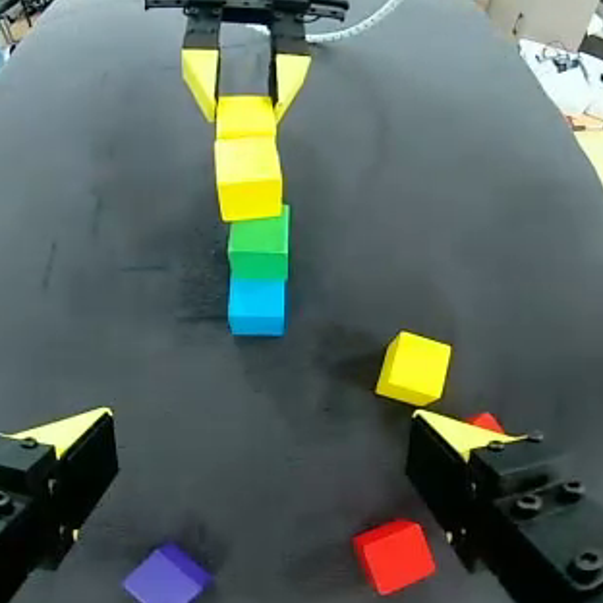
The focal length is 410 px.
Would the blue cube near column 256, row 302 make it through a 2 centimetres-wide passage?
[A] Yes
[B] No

B

